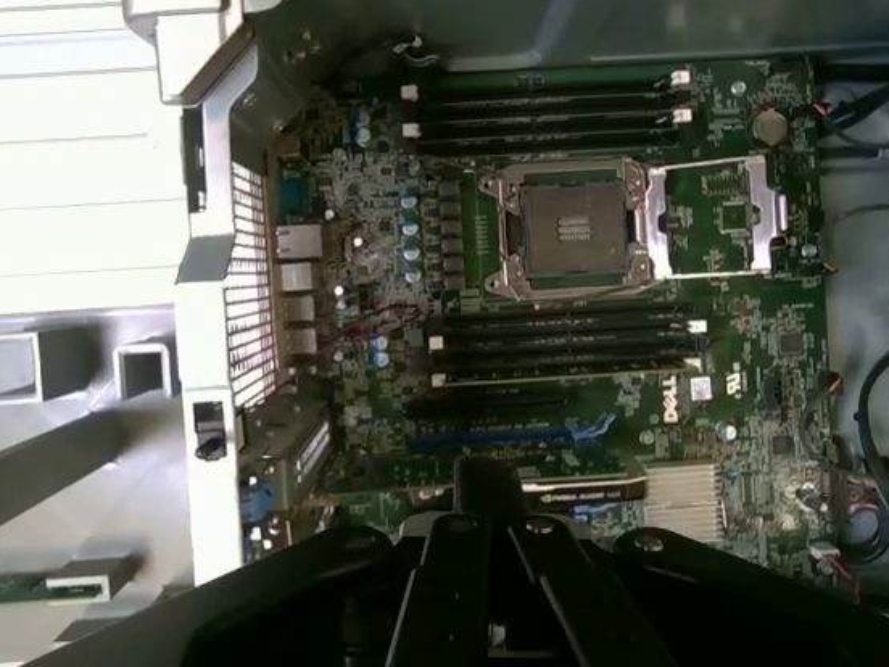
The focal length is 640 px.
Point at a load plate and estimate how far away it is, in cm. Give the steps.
Pixel: (720, 208)
Endpoints: (711, 161), (719, 277)
Apparent span = √((719 − 711)² + (277 − 161)²) = 116 px
Real span ≈ 6.6 cm
Depth = focal length × real span ÷ apparent span = 640 × 6.6 ÷ 116 = 36.4 cm
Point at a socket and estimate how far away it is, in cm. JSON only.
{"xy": [572, 226], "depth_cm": 35.5}
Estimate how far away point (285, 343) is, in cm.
33.9
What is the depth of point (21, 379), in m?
0.375
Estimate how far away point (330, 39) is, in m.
0.294
